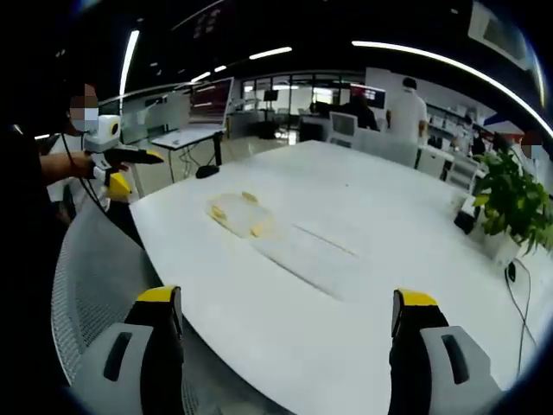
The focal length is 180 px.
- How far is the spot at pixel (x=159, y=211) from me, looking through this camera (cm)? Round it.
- Estimated at 44 cm.
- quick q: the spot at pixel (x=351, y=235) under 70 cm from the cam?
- Yes.
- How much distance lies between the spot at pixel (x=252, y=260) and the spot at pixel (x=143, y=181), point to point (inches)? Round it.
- About 116 in.
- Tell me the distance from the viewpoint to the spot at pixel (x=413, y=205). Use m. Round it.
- It's about 0.51 m away.
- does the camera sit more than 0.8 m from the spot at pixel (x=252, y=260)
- No.
